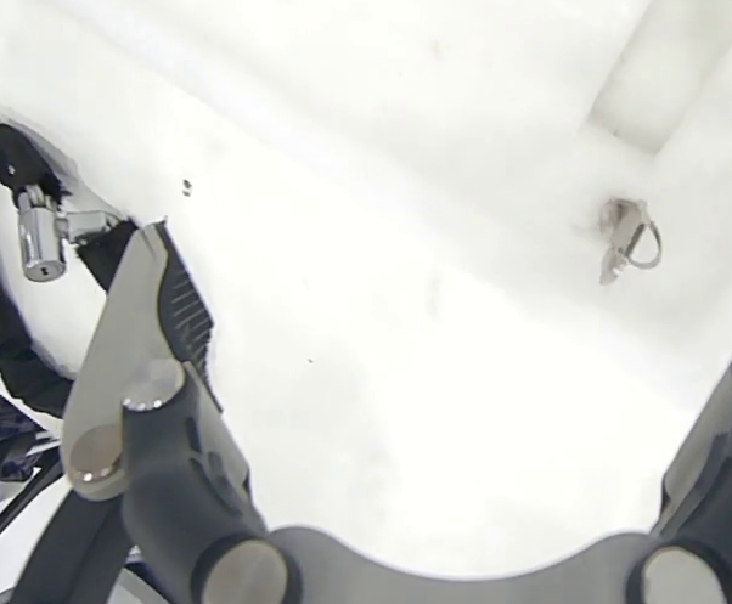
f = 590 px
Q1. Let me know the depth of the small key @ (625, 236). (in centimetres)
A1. 15.9 centimetres.

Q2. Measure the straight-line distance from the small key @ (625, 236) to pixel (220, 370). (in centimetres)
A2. 26.7 centimetres.

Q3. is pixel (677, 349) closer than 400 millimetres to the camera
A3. Yes.

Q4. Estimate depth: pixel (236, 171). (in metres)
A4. 0.282 metres.

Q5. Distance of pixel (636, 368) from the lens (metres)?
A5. 0.220 metres.

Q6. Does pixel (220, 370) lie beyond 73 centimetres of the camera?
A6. No.

